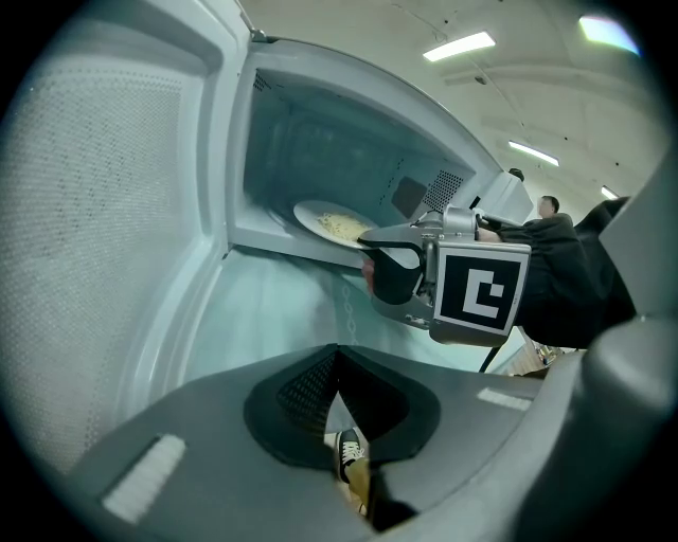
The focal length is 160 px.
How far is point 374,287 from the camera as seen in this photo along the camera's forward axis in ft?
0.57

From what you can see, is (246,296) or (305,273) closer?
(246,296)

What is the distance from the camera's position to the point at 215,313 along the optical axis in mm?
146

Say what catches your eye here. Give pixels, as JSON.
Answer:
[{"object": "plate", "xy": [305, 217]}, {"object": "open microwave", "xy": [349, 139]}]

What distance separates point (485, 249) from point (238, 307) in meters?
0.23

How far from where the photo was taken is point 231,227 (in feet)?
0.60

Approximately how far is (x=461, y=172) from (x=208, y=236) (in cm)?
34.2

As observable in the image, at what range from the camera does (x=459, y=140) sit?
13.0 centimetres

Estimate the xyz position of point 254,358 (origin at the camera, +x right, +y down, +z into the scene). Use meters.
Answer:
(-0.081, 0.090, 0.135)

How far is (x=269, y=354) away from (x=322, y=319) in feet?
0.25

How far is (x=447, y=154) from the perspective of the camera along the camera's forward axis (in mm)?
160

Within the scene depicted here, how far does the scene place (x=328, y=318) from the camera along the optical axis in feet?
0.66

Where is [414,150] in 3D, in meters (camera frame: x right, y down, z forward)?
(0.156, -0.235, 0.261)

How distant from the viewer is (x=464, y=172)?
0.17m

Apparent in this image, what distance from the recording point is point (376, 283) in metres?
0.18

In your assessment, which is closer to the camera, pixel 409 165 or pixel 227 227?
pixel 227 227

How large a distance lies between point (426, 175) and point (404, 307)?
259mm

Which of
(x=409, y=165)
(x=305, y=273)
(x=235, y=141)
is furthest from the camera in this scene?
(x=409, y=165)
